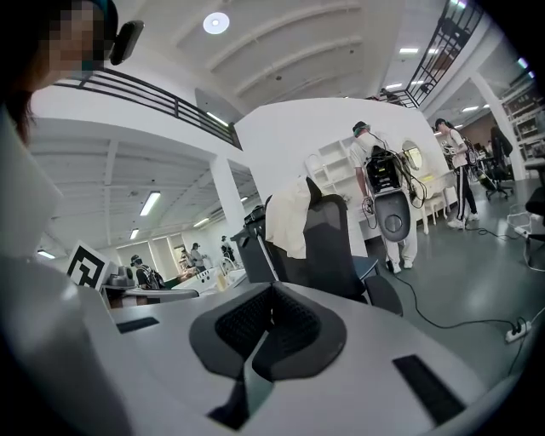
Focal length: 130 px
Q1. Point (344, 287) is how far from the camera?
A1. About 0.567 m from the camera.

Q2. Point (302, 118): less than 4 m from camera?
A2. yes

